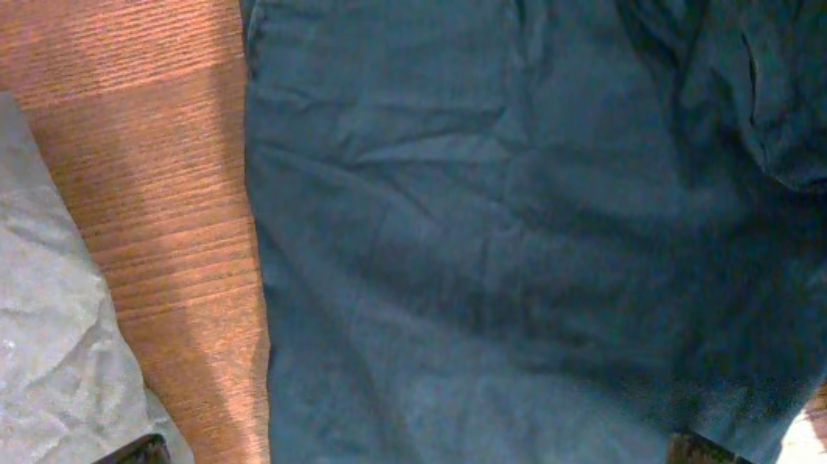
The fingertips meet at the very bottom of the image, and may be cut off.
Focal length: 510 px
Relative to the gripper's fingertips, the navy cloth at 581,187 is positioned 8 cm to the right, 1 cm up and 17 cm forward.
Compared with the fingertips, the grey garment at 38,402 sits off to the side by 16 cm to the left.
Moving straight along its axis, the tool tip reaches the level of the grey garment at 38,402 after 10 cm.
